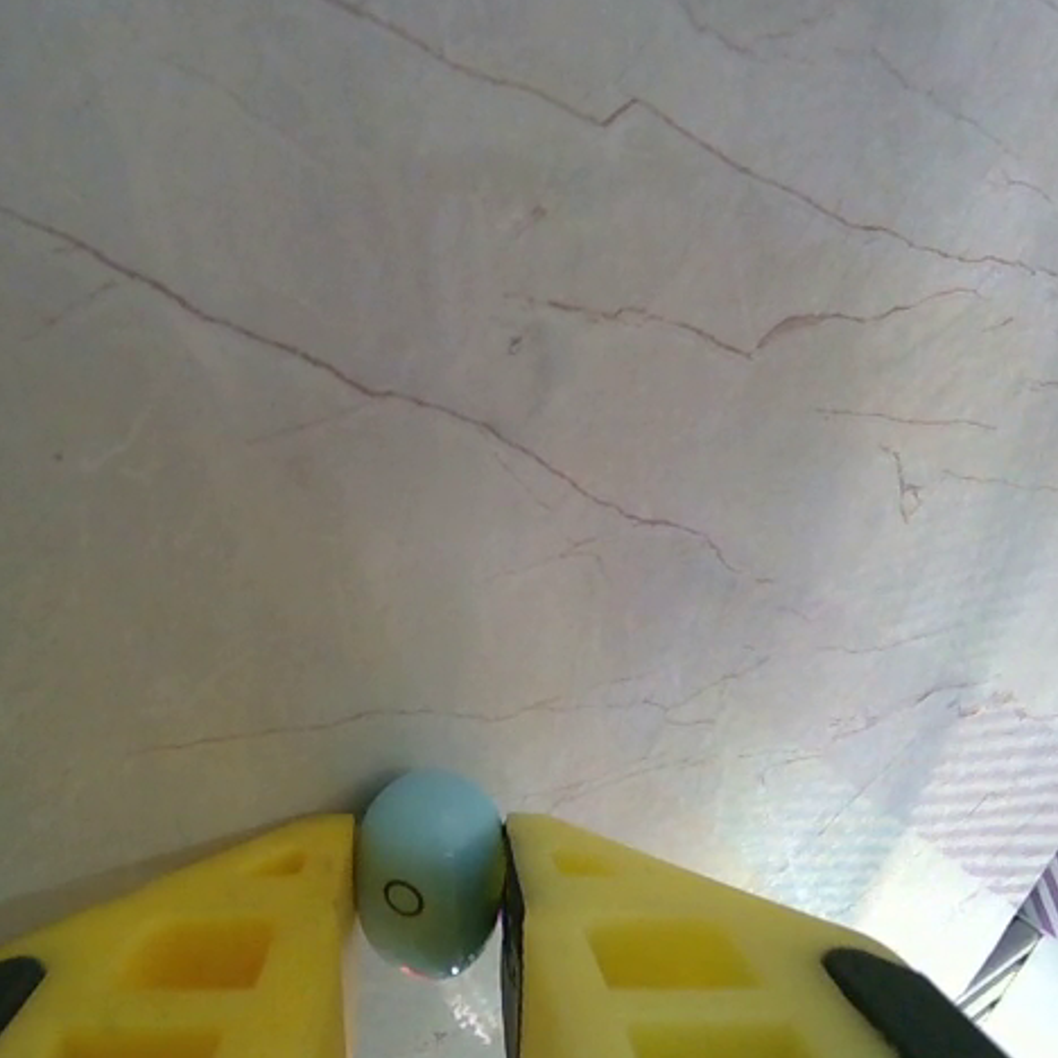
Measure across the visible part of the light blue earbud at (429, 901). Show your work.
Actual size ≈ 2.0 cm
Edge pixels: (429, 769), (429, 975)
Apparent size = 975 - 769 = 206 px
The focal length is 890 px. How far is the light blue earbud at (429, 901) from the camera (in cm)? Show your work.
Depth = focal length · actual size / apparent size = 890 · 2.0 / 206 = 8.6 cm
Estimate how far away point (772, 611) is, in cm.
12.5
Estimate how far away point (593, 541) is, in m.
0.095
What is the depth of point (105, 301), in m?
0.056
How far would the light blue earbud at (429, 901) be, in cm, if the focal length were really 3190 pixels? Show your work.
Depth = focal length · actual size / apparent size = 3190 · 2.0 / 206 = 31.0 cm
